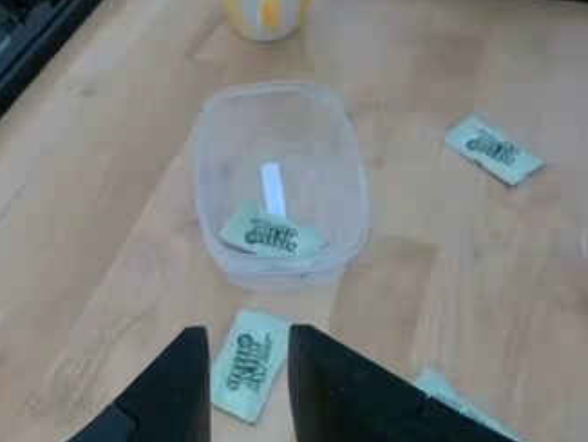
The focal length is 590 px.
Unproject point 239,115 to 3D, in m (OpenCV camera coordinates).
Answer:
(-0.039, -0.074, 0.412)

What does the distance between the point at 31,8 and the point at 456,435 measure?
5.834 ft

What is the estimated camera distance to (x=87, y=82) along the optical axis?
47.1cm

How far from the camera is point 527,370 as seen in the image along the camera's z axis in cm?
33.0

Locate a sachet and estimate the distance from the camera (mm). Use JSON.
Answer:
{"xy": [248, 365], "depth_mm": 321}

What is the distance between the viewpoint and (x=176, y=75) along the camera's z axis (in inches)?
18.72

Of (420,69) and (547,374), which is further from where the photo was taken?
(420,69)

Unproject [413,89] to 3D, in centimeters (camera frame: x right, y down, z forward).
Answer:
(8.7, -9.8, 46.6)

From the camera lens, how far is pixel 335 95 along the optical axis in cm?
46.2

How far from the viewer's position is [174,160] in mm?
418

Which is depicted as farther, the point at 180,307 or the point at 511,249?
the point at 511,249

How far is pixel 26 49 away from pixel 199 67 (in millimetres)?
151

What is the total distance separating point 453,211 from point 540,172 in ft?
0.219

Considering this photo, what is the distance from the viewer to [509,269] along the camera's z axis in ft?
1.209

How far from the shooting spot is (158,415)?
0.224 feet

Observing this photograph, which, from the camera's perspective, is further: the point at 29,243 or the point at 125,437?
the point at 29,243

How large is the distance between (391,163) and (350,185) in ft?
0.117

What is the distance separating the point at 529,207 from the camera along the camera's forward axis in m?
0.398
